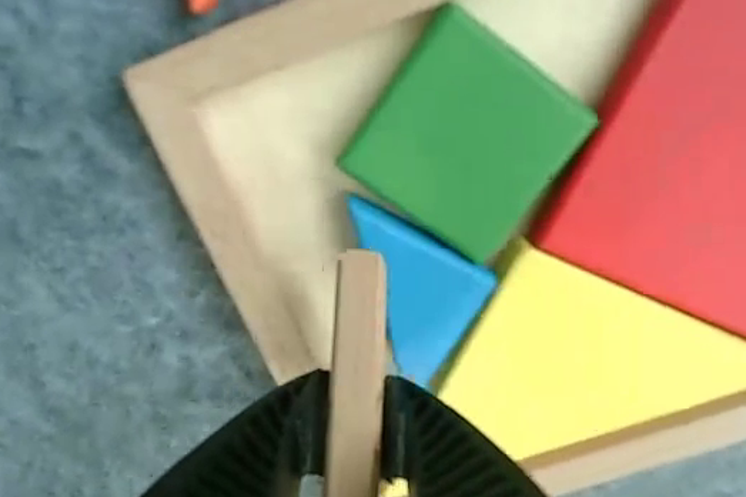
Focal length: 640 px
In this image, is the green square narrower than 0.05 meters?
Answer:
yes
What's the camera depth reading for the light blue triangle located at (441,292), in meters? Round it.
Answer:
0.13
